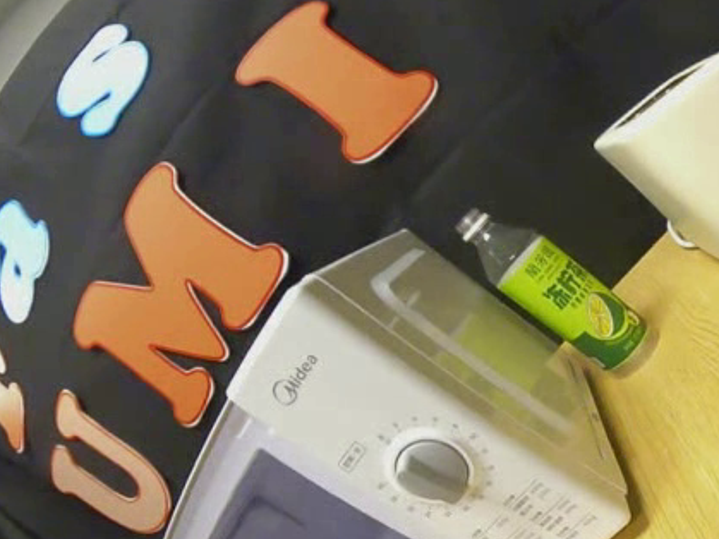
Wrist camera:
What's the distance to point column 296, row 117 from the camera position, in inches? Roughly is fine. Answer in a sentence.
In camera coordinates, point column 296, row 117 has a depth of 30 inches.
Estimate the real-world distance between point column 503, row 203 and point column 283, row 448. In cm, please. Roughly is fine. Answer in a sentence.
The direct distance between point column 503, row 203 and point column 283, row 448 works out to 49 centimeters.
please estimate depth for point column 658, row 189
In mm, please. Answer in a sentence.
From the viewpoint of this photo, point column 658, row 189 is 358 millimeters away.
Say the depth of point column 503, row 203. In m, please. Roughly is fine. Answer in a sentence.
In camera coordinates, point column 503, row 203 has a depth of 0.69 meters.
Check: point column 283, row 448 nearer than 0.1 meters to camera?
Nope.
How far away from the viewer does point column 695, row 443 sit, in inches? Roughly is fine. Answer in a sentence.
The camera sees point column 695, row 443 at a depth of 10 inches.
